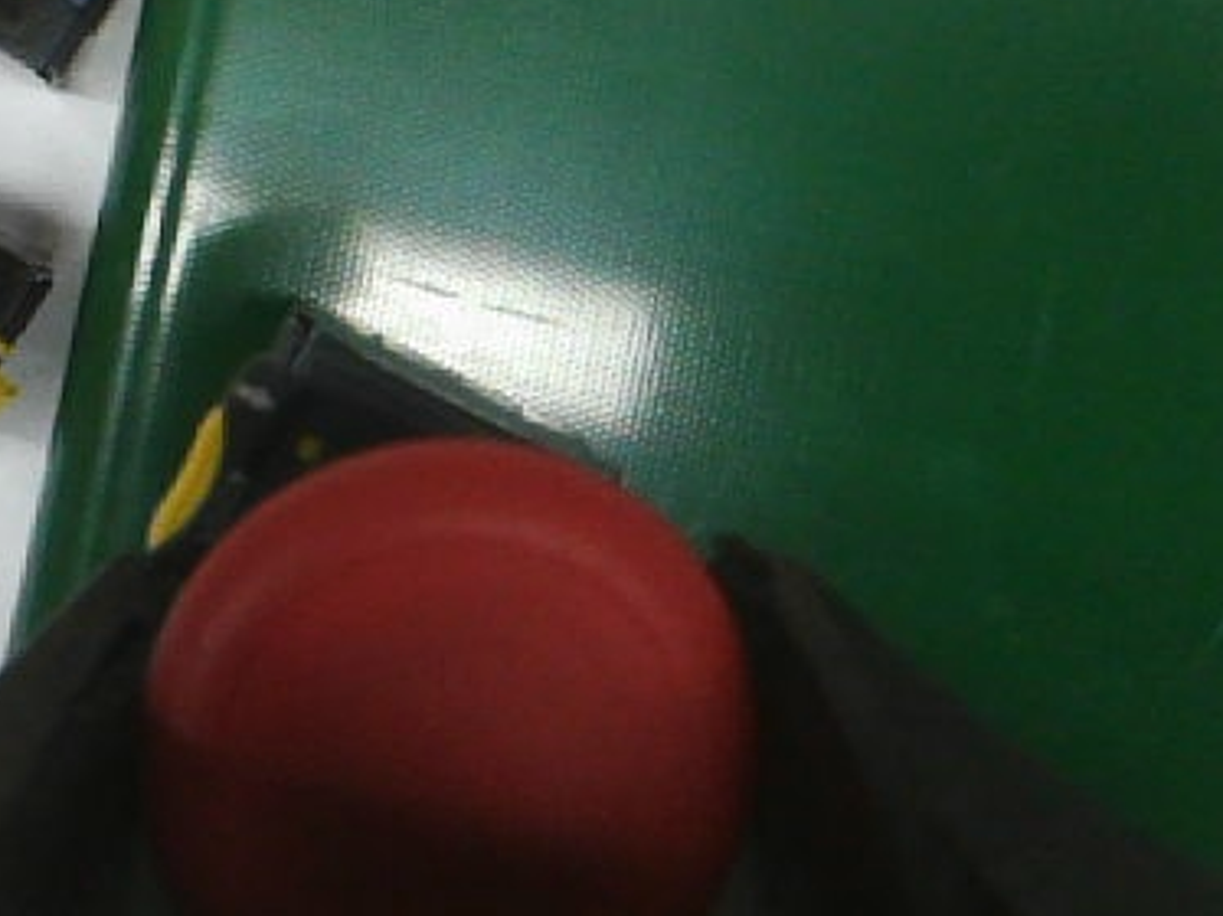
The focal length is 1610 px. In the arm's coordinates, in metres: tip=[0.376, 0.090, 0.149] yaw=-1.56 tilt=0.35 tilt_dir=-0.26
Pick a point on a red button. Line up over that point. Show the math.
Red button: at (449, 685)
Where the gripper would land: (441, 758)
Offset right in the image ≈ -0.002 m
Offset up in the image ≈ 0.010 m
Image right, in the arm's axes = (cos(yaw), sin(yaw)) = (cos(-1.56), sin(-1.56)) = (0.011, -1.000)
Image up, in the arm's axes = (-sin(yaw), cos(yaw)) = (1.000, 0.011)
Move = offset right * image right + offset up * image up = -0.002 * (0.011, -1.000) + 0.010 * (1.000, 0.011) = (0.010, 0.002) m
Goal = tip + move = (0.376, 0.090) + (0.010, 0.002) = (0.386, 0.092) m
Distance to move = sqrt(0.010^2 + 0.002^2) = 0.010 m
Lined up before the move (within 0.02 m)? 0.010 < 0.02, so yes
